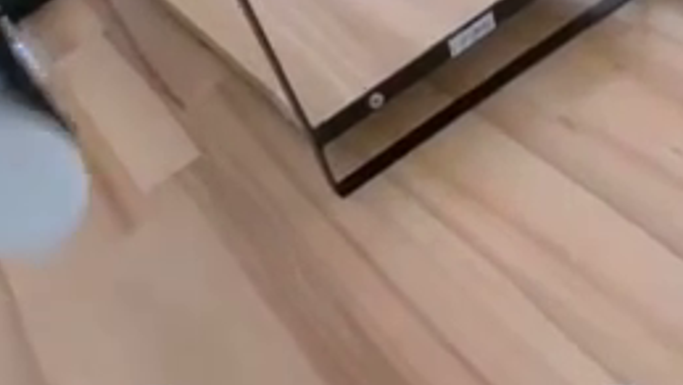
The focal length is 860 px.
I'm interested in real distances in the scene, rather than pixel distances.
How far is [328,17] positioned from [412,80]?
75mm

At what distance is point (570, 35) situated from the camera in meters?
0.463

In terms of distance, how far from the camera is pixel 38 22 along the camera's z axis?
705 millimetres

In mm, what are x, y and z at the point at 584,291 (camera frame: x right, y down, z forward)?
(99, 41, 350)

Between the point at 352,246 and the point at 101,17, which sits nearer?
the point at 352,246

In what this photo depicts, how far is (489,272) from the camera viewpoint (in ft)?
1.223

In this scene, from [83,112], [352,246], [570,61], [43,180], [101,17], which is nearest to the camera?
[43,180]

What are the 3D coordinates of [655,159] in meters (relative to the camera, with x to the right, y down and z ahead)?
(0.139, -0.014, 0.386)

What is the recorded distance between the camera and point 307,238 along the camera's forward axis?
425 millimetres

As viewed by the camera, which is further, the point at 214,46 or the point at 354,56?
the point at 214,46

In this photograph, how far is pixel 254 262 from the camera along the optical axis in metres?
0.426

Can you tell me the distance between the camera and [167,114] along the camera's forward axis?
0.547 meters

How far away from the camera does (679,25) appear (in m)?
0.442

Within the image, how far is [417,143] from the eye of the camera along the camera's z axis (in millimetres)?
444

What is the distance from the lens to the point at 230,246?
44.0 cm

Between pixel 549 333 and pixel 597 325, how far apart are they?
0.019m

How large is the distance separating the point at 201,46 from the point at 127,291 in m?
0.210

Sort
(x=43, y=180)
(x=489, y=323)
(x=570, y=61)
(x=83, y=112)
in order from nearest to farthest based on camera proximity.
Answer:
(x=43, y=180), (x=489, y=323), (x=570, y=61), (x=83, y=112)

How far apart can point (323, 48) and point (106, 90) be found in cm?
20.7

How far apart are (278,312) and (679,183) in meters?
0.186

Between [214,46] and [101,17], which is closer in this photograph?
[214,46]

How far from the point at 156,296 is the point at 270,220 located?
70 mm

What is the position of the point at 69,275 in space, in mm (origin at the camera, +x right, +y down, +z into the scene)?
(-151, 46, 469)
